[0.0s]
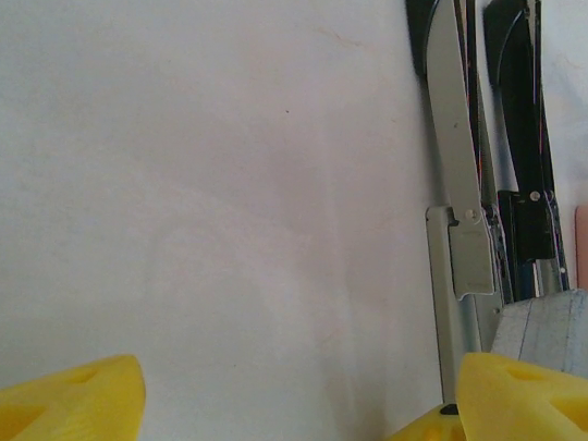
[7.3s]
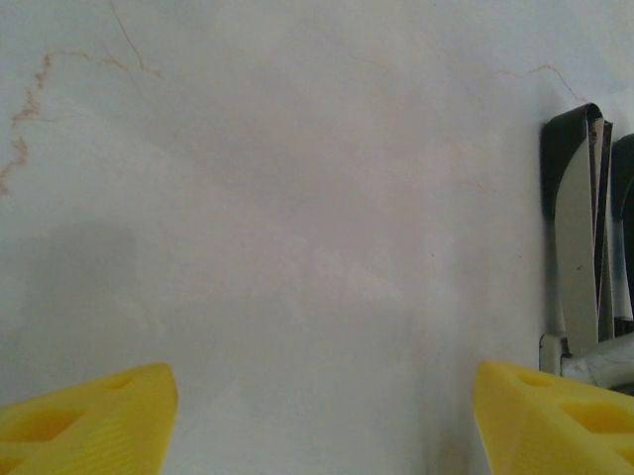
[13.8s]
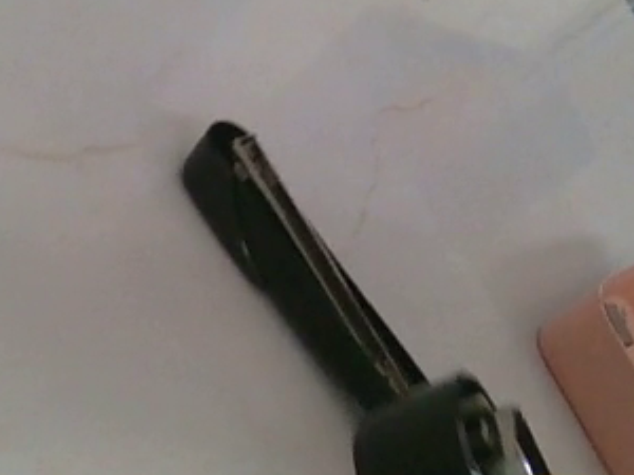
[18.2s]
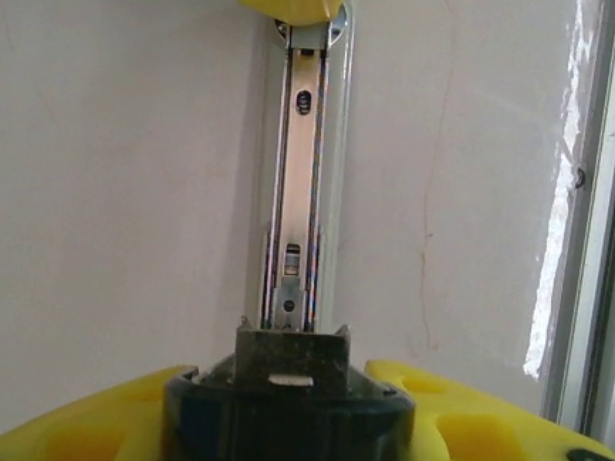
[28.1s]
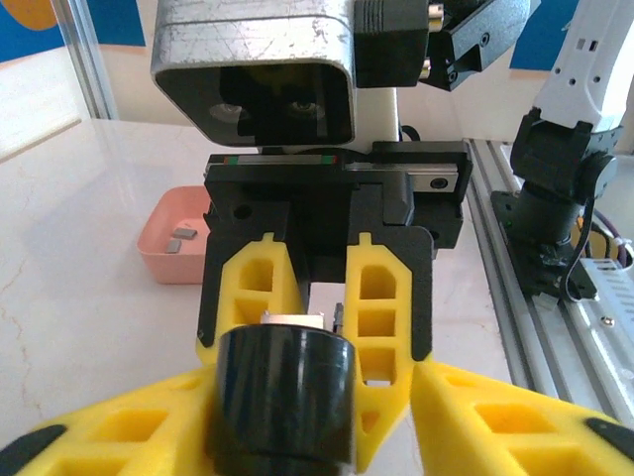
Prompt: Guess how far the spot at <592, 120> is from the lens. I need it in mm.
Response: 335 mm.

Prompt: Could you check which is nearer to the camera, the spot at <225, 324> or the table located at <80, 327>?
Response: The spot at <225, 324>.

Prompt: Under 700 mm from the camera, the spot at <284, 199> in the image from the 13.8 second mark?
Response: Yes.

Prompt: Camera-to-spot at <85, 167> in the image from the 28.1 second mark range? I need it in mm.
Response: 592 mm.

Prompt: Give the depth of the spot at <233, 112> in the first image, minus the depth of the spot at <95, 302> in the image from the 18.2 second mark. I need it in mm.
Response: -88 mm.

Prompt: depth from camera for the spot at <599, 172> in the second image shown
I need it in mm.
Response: 220 mm.

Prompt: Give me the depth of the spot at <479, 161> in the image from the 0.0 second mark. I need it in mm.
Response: 221 mm.

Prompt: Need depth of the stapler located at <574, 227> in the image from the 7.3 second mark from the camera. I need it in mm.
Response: 223 mm.

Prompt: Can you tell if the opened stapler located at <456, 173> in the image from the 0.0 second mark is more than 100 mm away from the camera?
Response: Yes.

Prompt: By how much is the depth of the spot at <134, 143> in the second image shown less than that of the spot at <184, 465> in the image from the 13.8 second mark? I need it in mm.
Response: 151 mm.

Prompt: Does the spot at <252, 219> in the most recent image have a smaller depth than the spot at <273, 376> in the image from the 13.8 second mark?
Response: Yes.

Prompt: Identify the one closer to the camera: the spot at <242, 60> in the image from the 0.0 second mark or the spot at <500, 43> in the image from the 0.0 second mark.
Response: The spot at <242, 60> in the image from the 0.0 second mark.

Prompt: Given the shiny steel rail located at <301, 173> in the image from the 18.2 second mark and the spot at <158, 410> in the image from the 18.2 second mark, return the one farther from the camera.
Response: The shiny steel rail located at <301, 173> in the image from the 18.2 second mark.

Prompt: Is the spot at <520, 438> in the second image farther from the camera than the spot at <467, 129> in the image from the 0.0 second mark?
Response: No.

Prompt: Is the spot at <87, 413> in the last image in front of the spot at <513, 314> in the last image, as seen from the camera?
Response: Yes.

